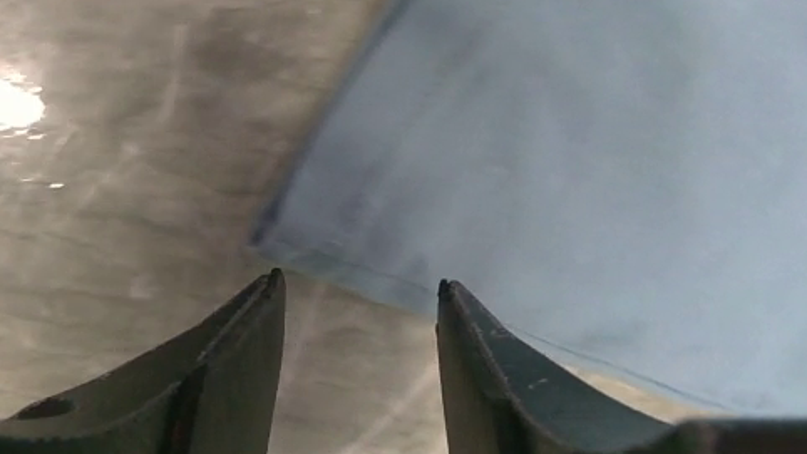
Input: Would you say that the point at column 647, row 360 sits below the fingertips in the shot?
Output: Yes.
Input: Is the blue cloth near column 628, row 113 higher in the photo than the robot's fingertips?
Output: Yes.
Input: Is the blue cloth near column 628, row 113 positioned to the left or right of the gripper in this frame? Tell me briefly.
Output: Right.
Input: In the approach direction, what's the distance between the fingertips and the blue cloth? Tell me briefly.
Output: Roughly 5.2 centimetres ahead of the tips.
